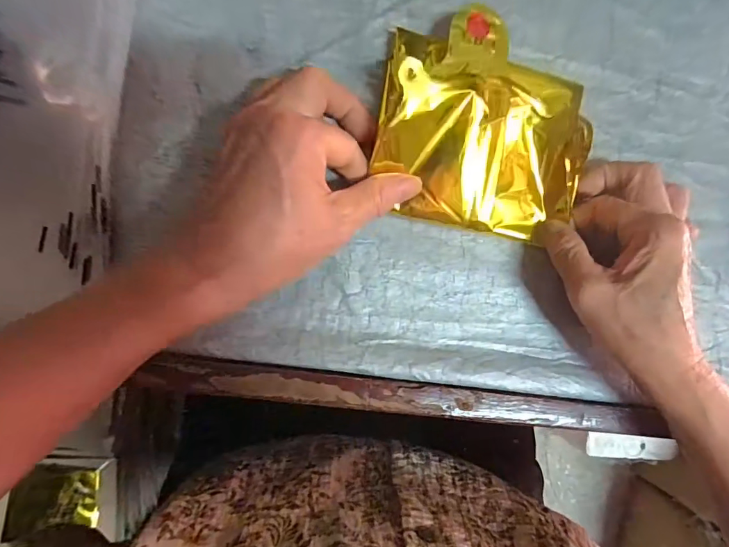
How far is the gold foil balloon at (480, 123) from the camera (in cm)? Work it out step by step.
Edge pixels: (480, 4), (480, 232)
True span ≈ 14.6 cm
Span in the image = 232 − 4 = 228 px
Focal length ≈ 430 px
Depth = focal length × true span ÷ span in the image = 430 × 14.6 ÷ 228 = 27.5 cm
